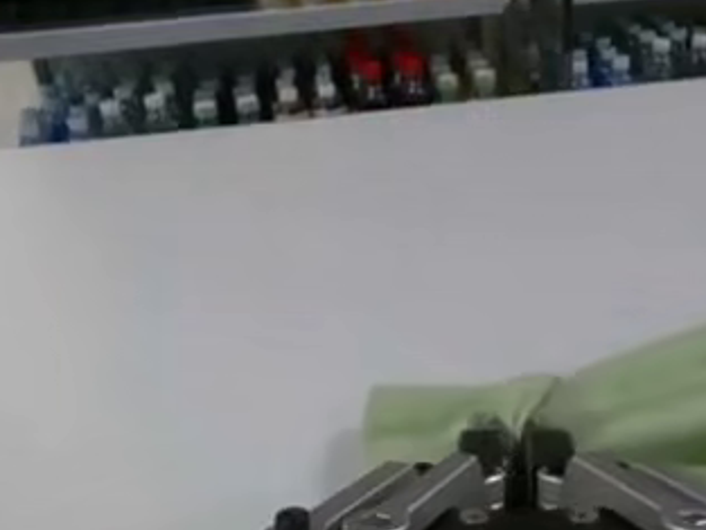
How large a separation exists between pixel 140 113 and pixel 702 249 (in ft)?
3.923

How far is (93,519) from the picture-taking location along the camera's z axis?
242mm

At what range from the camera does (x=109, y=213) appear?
0.438m

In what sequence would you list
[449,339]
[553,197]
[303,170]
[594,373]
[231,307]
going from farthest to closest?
[303,170]
[553,197]
[231,307]
[449,339]
[594,373]

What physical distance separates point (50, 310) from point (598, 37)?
1.400 metres

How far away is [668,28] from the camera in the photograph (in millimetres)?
1429

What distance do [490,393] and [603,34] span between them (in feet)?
4.683

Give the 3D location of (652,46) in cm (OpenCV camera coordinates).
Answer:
(57.1, -41.8, 134.7)

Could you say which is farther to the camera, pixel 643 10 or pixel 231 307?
pixel 643 10

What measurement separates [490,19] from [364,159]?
3.280ft

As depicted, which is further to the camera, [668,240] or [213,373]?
[668,240]

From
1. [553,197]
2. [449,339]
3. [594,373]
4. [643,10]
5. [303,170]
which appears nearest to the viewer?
[594,373]

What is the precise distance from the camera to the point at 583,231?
0.361 meters

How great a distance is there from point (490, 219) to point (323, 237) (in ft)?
0.282

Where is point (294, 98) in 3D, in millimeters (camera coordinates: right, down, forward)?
(-99, -297, 1355)

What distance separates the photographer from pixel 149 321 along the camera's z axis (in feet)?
1.103

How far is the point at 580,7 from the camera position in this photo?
150.9cm

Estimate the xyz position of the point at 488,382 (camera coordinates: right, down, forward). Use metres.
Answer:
(0.050, 0.043, 0.270)

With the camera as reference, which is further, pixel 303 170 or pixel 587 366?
pixel 303 170

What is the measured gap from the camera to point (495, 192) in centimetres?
40.7

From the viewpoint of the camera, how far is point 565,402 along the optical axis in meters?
0.250

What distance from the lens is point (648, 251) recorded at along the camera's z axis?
0.336 m

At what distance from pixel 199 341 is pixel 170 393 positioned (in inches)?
1.26
